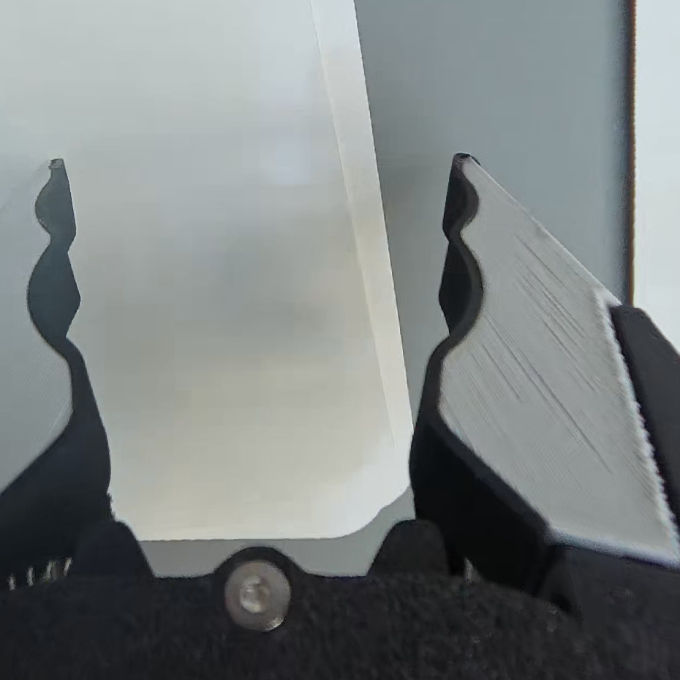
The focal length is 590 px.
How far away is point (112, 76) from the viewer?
142mm

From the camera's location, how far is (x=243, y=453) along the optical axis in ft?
0.620

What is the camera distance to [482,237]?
0.106 metres

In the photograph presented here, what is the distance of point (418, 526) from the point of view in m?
0.068

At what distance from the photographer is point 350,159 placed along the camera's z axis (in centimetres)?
15.3

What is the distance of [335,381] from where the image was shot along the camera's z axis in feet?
0.586

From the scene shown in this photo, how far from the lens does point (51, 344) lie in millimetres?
86

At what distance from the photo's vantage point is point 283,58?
0.460 ft

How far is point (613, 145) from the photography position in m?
0.155
